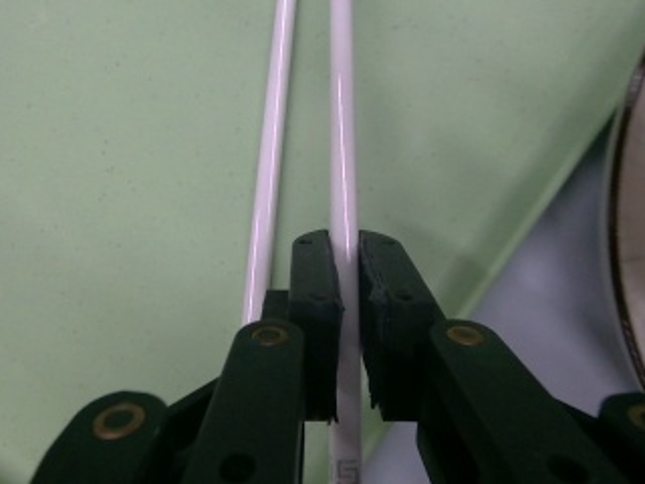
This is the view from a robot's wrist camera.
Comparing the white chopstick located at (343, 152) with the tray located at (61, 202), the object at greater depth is the tray.
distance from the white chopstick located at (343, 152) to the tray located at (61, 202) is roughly 91 mm
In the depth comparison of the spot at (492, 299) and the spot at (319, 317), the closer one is the spot at (319, 317).
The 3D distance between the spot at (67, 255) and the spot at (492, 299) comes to 128 mm.
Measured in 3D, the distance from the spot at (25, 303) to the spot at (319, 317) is 109 mm.
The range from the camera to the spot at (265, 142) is 128 mm.
